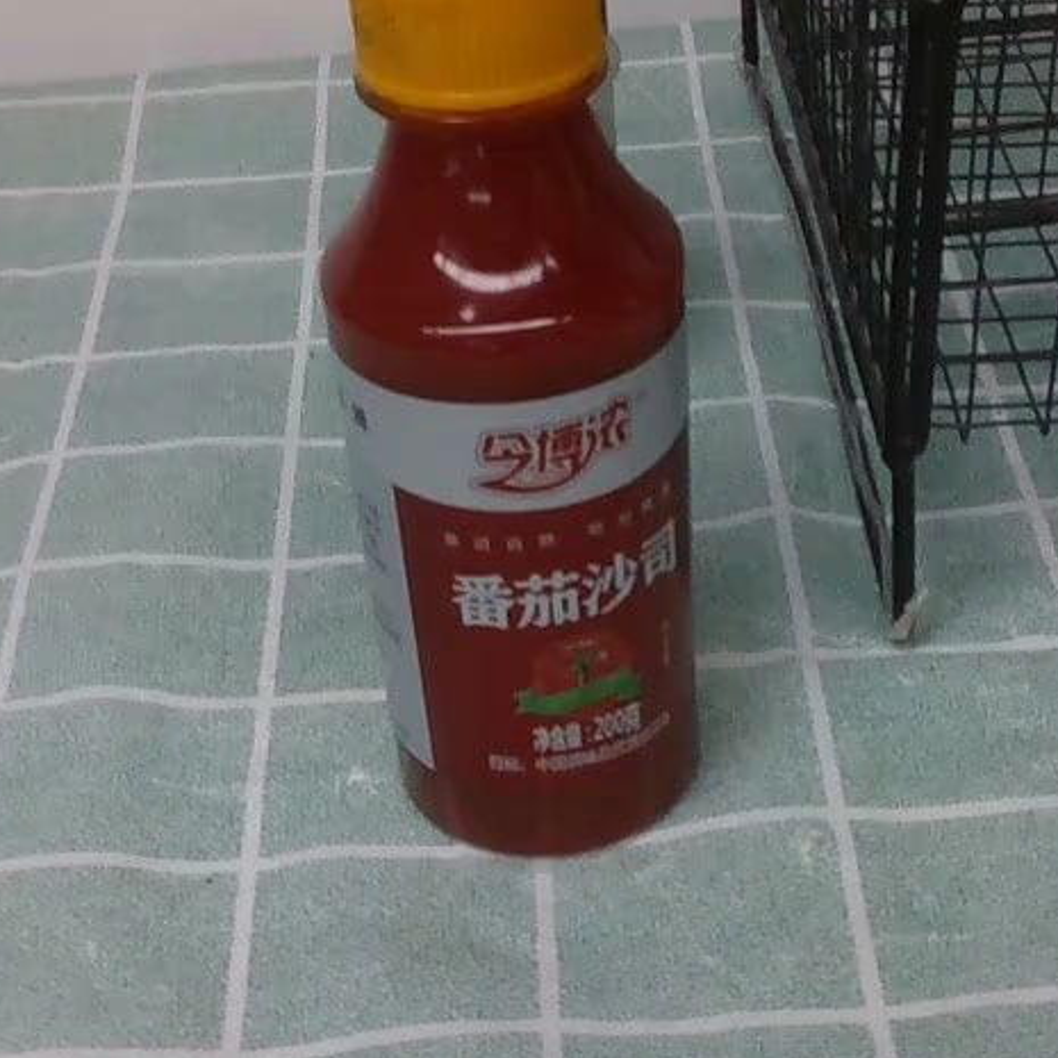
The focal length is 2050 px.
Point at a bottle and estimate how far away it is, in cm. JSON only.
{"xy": [510, 253], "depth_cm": 25.9}
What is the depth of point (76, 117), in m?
0.53
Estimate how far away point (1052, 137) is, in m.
0.48
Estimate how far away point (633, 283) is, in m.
0.27
